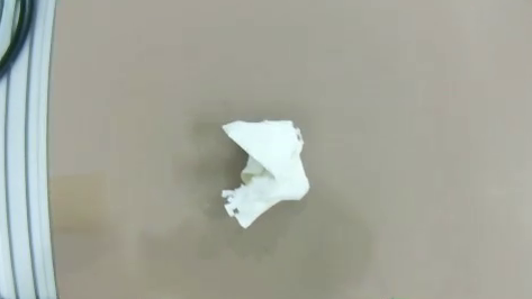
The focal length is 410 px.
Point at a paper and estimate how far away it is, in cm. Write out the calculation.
Pixel: (273, 175)
Opposite edges: (262, 122), (266, 210)
Size in the image = √((266 − 262)² + (210 − 122)²) = 88 px
True size ≈ 5.6 cm
Distance from the camera = focal length × true size / size in the image = 410 × 5.6 / 88 = 26.1 cm
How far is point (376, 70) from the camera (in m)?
0.28
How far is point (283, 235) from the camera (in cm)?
28.2
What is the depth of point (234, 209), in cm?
25.3
